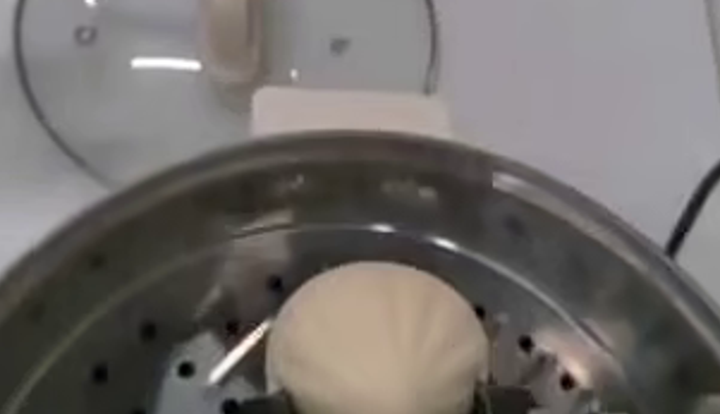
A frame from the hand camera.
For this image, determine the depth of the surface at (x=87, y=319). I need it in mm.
Depth: 302 millimeters.
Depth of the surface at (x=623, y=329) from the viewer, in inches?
Maybe 11.9 inches.
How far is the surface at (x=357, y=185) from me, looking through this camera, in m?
About 0.296 meters.
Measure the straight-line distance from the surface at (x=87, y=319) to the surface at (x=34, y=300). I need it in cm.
Approximately 5.4 centimeters.
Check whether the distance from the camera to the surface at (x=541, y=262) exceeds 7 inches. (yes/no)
Yes.
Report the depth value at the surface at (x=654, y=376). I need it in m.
0.295 meters from the camera.
